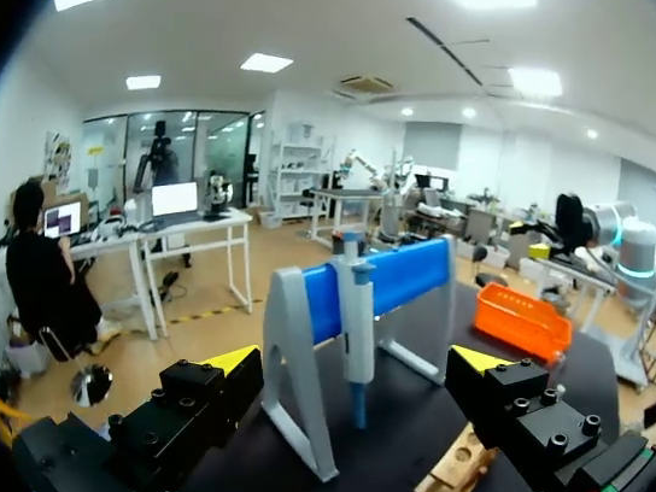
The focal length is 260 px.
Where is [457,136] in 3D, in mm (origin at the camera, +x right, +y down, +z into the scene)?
(2847, -2504, 4859)

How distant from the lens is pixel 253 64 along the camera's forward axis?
2.87 m

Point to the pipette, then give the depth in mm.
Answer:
(355, 340), 218 mm

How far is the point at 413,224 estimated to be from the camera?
3316mm

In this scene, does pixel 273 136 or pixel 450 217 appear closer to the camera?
pixel 450 217

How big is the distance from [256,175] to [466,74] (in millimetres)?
4759

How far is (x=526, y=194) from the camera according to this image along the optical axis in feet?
12.56

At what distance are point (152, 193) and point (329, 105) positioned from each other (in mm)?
4310

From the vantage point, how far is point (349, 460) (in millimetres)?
262

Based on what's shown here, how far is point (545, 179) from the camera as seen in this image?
344.2cm

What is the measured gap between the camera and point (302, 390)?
0.21 metres

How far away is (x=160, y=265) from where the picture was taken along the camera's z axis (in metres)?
2.56

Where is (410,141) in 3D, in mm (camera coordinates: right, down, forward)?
(2025, -2655, 5842)

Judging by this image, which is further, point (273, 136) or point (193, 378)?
point (273, 136)

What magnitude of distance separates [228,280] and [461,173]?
5068mm

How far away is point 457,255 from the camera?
3.54 metres

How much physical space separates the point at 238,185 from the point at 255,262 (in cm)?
345.9
